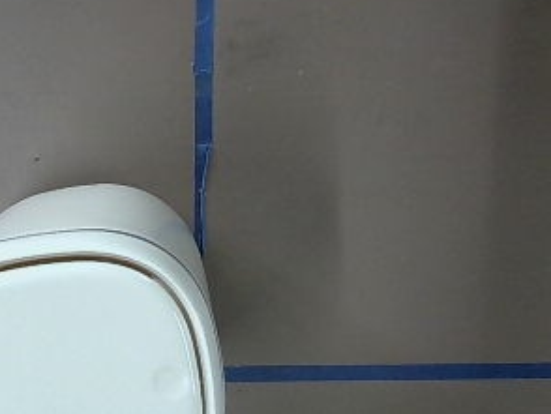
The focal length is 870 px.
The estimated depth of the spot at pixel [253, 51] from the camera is 46.3 cm.
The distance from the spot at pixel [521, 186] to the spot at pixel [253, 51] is 16.7 cm.
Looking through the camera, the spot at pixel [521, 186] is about 49.6 cm away.
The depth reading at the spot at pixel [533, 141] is 49.1 cm.
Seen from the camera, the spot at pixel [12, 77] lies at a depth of 45.3 cm.
